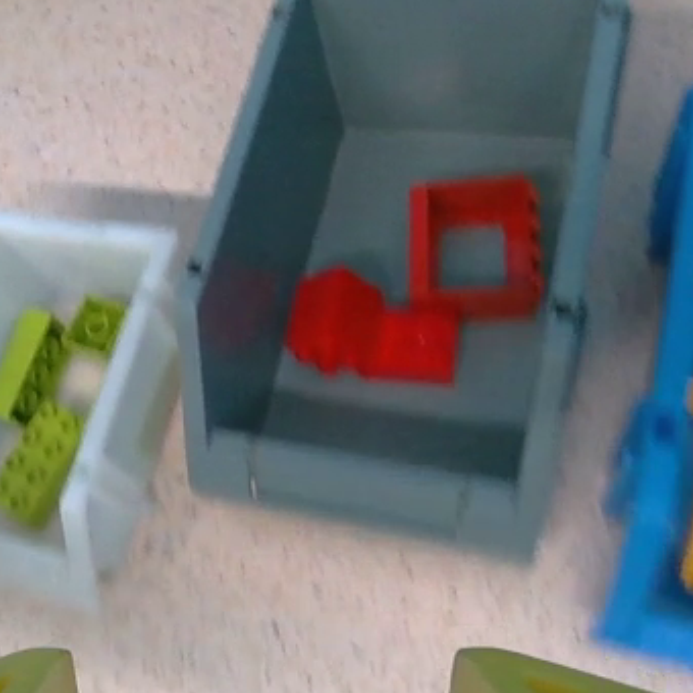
Input: To centre the blue bin at x=655, y=484, which direction would be counterproductive to pan, left or right?
Output: left
Input: The blue bin at x=655, y=484 lands on which side, right or left, if the image is flipped side-to-side?
Output: left
